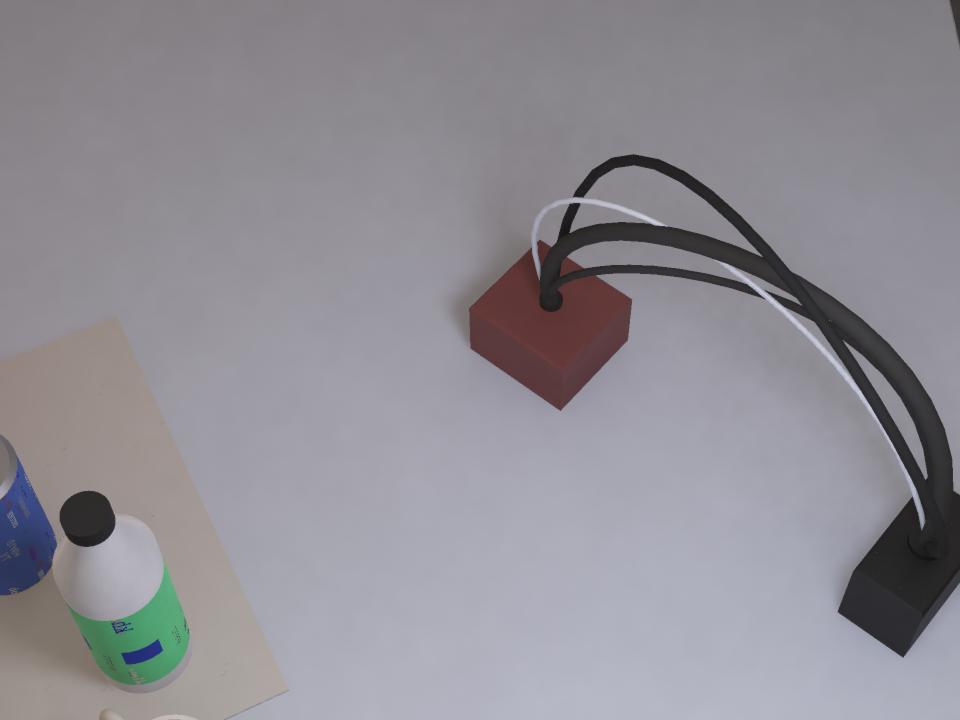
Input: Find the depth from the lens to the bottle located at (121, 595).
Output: The bottle located at (121, 595) is at a depth of 1003mm.
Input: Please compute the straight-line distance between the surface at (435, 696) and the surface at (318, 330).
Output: The distance of the surface at (435, 696) from the surface at (318, 330) is about 309mm.
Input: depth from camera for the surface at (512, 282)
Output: From where the picture was taken, the surface at (512, 282) is about 1229mm away.
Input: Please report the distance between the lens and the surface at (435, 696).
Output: The scene depth at the surface at (435, 696) is 1114mm.
